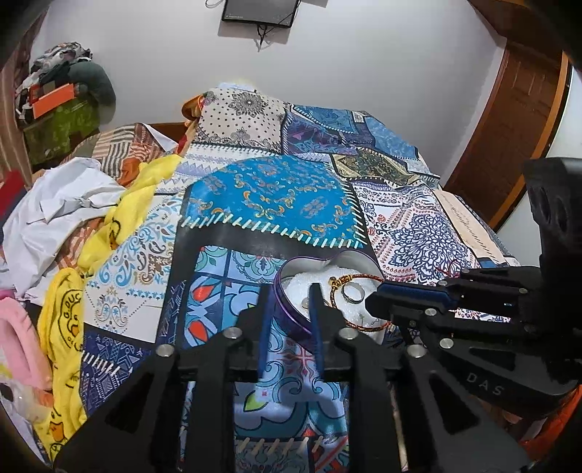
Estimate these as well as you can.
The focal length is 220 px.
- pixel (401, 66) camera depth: 110.7cm
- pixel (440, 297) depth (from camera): 11.4cm
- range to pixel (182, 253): 20.1cm
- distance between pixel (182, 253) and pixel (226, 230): 5.1cm
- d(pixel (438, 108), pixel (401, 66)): 53.9cm
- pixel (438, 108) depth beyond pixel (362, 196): 103.9cm
